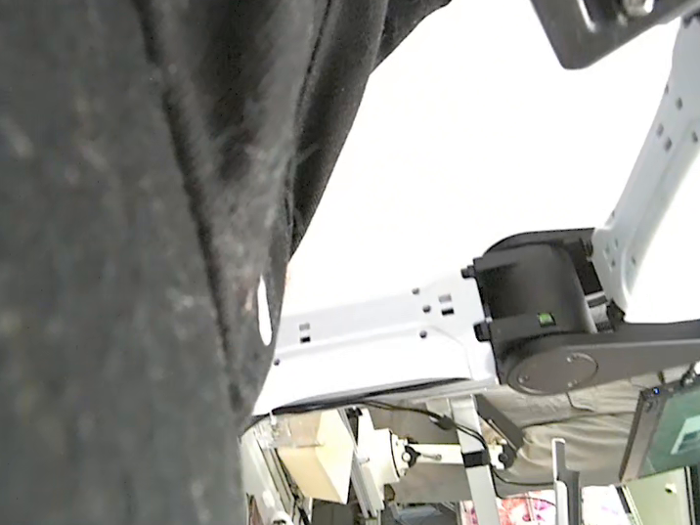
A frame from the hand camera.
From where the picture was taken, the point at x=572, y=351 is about 46.7 cm away.
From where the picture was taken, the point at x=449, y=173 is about 76.8 cm away.
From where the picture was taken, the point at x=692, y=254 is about 40.5 cm away.
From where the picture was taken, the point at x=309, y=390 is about 51.3 cm away.
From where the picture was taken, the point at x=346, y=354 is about 50.3 cm away.
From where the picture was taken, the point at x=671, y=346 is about 46.4 cm away.
